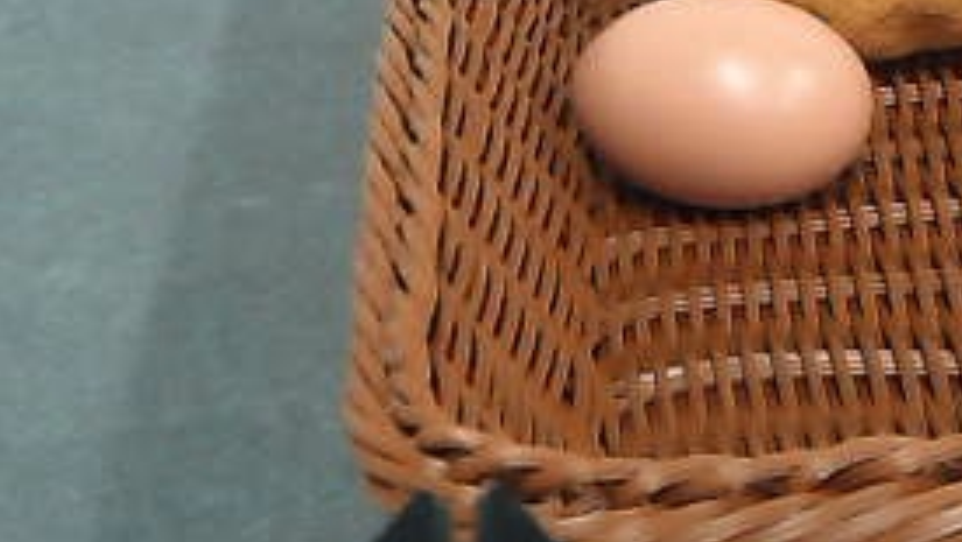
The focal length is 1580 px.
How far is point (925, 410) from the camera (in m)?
0.275
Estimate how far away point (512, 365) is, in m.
0.263
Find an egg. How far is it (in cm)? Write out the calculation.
Position in the image: (722, 99)
Endpoints: (571, 101), (872, 101)
Span in pixels = 872 - 571 = 301 px
Actual span ≈ 5.9 cm
Depth = focal length · actual span / span in pixels = 1580 · 5.9 / 301 = 31.0 cm
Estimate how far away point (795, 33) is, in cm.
31.1
